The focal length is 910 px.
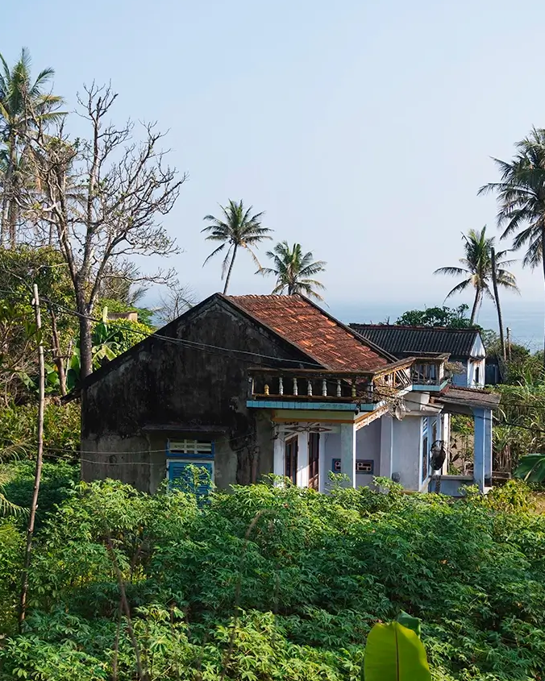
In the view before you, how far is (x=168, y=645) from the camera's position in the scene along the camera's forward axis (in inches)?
293

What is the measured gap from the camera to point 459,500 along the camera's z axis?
16.6m

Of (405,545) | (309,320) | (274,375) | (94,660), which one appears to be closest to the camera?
(94,660)

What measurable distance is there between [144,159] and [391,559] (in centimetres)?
1939

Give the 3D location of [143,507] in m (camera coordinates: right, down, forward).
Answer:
(-1.69, 2.19, 12.00)

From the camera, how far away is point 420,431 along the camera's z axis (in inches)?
867

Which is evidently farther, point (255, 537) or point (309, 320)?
point (309, 320)

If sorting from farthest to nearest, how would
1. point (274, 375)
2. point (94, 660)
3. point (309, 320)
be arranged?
point (309, 320)
point (274, 375)
point (94, 660)

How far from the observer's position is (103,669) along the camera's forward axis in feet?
24.9

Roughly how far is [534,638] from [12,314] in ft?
18.4

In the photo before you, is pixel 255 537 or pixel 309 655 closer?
pixel 309 655

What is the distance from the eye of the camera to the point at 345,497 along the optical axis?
42.5 feet

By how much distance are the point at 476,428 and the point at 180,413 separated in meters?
8.02

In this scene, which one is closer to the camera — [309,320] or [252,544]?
[252,544]

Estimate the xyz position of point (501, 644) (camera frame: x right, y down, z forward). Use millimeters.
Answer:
(2150, 2853, 8341)

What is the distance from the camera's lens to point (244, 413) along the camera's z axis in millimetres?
17587

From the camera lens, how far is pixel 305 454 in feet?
62.9

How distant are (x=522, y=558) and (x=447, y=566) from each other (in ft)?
3.02

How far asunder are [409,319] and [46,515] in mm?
42492

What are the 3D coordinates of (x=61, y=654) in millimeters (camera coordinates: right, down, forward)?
(-1797, 2689, 7822)

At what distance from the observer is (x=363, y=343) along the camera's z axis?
21939mm

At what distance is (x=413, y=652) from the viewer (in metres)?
5.18

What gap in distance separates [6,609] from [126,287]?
25.7 m
